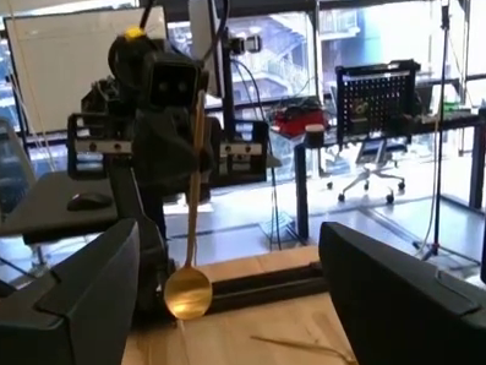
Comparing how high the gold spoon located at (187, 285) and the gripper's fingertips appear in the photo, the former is lower.
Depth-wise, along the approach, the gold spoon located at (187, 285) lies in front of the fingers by 16.2 cm.
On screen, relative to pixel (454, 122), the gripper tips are lower.
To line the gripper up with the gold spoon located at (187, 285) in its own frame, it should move 2.2 cm left and 14.1 cm down.
